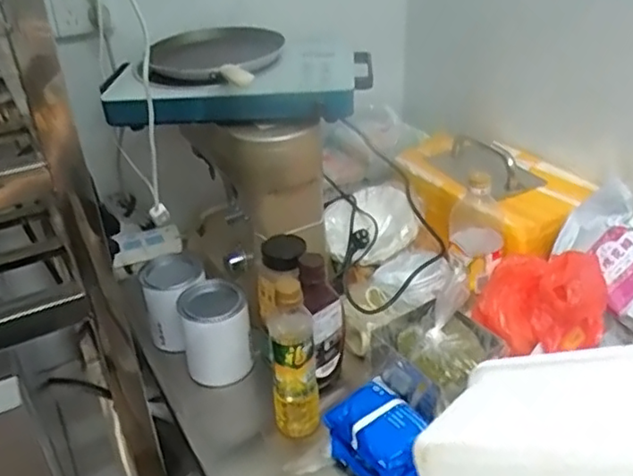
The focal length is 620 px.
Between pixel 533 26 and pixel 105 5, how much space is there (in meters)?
0.775

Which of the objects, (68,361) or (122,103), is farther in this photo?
(68,361)

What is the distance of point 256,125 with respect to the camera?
871 mm

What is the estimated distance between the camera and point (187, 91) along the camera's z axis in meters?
0.871

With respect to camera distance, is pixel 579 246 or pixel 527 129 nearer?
pixel 579 246

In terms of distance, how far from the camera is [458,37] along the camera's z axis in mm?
1241

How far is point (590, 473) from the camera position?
216 mm

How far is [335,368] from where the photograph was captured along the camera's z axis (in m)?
0.919

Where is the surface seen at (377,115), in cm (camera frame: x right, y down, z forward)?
(13.0, -25.8, 131.7)

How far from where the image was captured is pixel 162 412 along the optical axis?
1171 millimetres

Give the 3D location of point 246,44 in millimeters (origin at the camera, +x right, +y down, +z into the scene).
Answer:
(-127, -351, 1127)

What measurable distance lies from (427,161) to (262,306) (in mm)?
438

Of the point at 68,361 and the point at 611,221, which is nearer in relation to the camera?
the point at 611,221

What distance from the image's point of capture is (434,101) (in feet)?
4.236

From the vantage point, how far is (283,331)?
0.752m

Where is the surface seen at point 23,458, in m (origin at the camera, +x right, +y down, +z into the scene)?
(-0.286, 0.215, 0.607)

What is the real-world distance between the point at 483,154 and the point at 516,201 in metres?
0.119

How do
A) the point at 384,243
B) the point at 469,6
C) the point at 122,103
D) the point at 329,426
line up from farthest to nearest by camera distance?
the point at 469,6 → the point at 384,243 → the point at 122,103 → the point at 329,426

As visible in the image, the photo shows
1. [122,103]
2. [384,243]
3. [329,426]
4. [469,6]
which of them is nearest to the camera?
[329,426]

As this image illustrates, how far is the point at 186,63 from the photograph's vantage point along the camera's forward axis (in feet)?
3.336

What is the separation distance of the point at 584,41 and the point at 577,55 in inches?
1.08

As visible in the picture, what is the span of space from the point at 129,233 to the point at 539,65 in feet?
2.853

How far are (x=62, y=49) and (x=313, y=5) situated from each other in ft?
1.551
